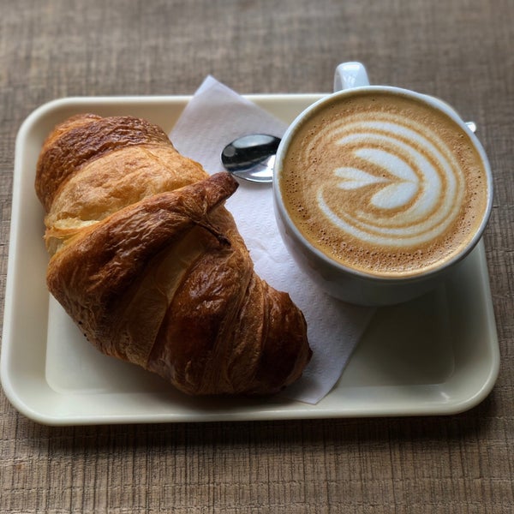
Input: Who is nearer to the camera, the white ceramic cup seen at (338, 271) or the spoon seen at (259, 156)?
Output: The white ceramic cup
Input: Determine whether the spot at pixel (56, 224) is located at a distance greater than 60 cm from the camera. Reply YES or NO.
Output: NO
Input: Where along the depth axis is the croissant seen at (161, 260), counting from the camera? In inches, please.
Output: 16 in
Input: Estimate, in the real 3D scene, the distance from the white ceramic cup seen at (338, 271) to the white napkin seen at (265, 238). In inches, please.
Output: 3 in
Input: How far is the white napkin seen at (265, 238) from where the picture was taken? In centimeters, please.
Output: 47 cm
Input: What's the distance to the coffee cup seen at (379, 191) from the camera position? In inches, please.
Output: 17 in
